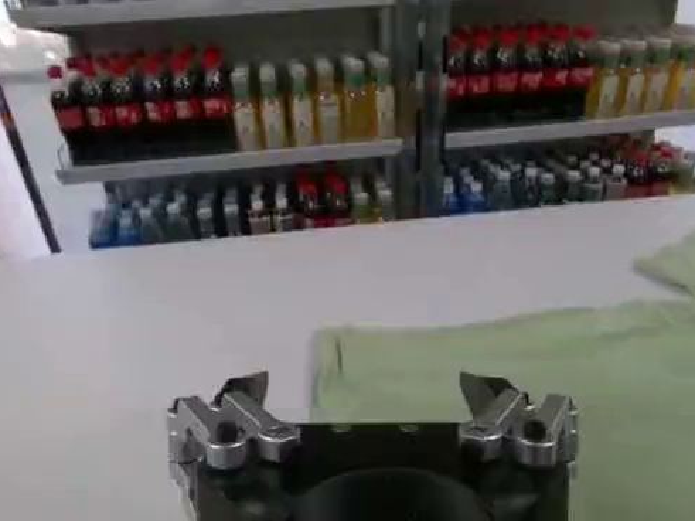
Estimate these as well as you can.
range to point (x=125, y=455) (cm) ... 28
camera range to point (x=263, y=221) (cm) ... 128
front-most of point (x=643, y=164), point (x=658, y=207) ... point (x=658, y=207)
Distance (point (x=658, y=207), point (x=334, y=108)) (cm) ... 82
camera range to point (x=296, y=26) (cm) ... 137
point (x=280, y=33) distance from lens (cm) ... 137
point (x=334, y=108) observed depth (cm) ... 121
